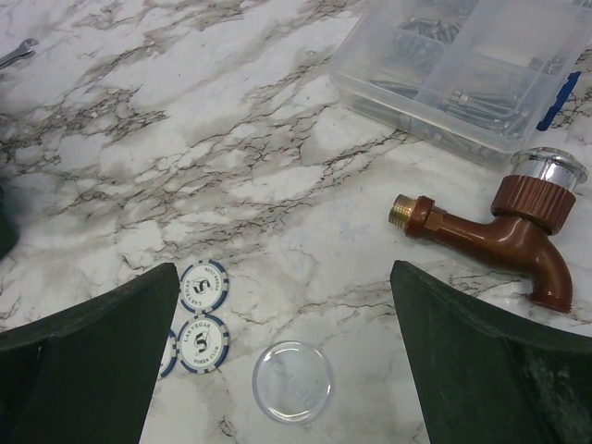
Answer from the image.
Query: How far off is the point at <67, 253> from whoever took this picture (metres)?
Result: 0.316 metres
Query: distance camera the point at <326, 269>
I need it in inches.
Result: 9.7 inches
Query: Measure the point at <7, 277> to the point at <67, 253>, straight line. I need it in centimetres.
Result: 6.6 centimetres
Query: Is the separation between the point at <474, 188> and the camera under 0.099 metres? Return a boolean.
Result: False
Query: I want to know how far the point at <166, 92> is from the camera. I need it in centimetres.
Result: 34.6 centimetres
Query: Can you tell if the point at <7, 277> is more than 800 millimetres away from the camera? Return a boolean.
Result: False
